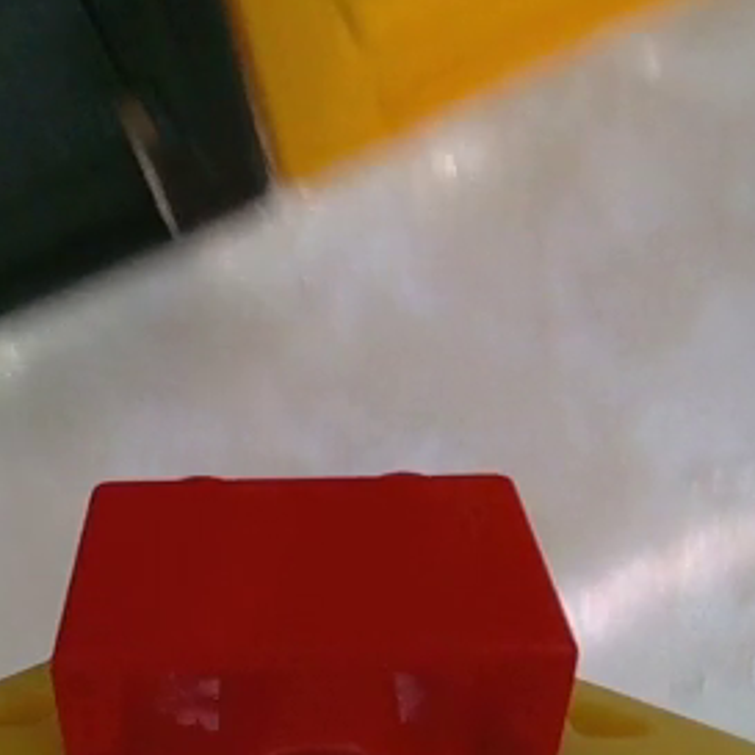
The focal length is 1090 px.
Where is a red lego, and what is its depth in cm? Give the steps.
Pixel: (311, 678)
Endpoints: (64, 730), (560, 730)
Apparent span = 560 - 64 = 496 px
Physical span ~ 3.0 cm
Depth = focal length * physical span / apparent span = 1090 * 3.0 / 496 = 6.6 cm
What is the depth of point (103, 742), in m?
0.065
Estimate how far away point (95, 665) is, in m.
0.064
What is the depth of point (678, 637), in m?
0.205
